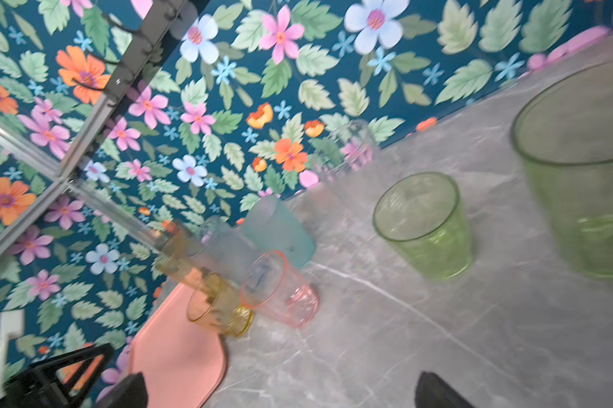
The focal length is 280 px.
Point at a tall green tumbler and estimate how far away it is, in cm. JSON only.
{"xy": [575, 176], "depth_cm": 16.0}
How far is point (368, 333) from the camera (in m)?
0.332
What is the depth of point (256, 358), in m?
0.430
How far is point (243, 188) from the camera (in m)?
0.714
